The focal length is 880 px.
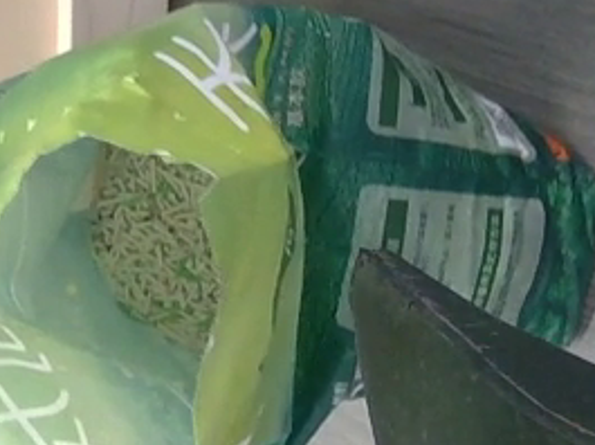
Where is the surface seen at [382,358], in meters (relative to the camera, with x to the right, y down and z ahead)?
(0.012, 0.020, 0.134)

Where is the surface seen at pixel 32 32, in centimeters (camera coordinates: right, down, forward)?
(-11.8, -8.5, 37.8)

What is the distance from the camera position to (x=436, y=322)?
11.0cm

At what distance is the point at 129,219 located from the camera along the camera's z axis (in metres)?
0.202

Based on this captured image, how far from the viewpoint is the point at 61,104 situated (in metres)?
0.184

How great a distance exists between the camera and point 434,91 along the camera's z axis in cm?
28.6

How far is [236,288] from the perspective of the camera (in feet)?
0.616

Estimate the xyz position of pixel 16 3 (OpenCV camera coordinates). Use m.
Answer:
(-0.124, -0.097, 0.372)

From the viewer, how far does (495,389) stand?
0.091 metres

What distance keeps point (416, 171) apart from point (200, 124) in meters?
0.102

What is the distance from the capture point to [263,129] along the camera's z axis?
197 mm

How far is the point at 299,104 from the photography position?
0.840 ft

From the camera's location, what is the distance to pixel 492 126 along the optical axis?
302mm

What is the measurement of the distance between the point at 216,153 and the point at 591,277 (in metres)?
0.183

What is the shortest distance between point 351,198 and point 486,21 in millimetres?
114
